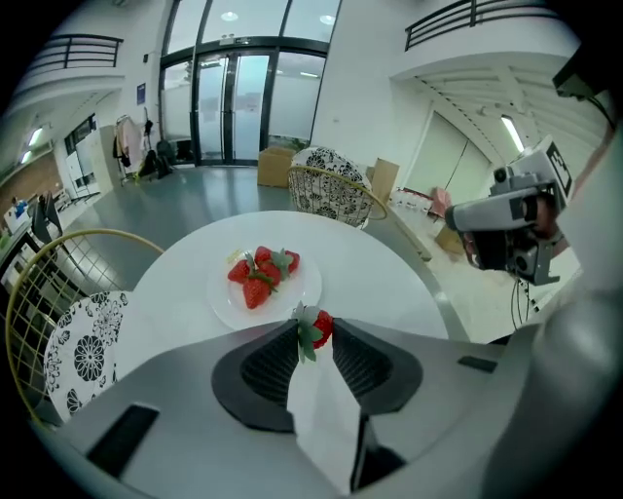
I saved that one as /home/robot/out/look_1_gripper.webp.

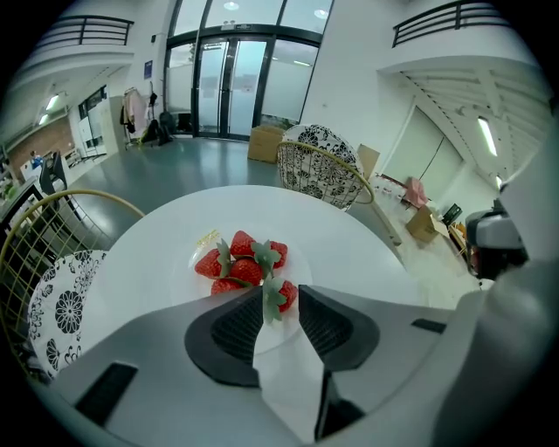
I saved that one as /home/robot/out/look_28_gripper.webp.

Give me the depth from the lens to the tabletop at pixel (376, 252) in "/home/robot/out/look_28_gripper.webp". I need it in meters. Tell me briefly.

0.21 metres, roughly.

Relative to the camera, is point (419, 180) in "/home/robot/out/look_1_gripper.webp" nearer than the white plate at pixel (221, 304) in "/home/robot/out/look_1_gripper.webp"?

no

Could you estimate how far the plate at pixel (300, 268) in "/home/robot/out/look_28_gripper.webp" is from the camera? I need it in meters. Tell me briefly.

Close to 0.15 metres.

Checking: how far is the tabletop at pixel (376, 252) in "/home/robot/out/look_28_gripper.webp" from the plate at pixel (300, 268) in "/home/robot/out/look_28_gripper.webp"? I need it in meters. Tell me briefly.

approx 0.16 metres

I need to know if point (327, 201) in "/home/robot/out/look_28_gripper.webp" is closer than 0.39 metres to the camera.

no

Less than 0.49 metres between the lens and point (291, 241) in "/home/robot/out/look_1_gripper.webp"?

yes

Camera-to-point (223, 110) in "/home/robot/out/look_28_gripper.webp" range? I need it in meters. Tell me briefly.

2.32 metres from the camera.

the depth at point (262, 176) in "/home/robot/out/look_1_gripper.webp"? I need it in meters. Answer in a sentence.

The camera is 2.09 metres from point (262, 176) in "/home/robot/out/look_1_gripper.webp".

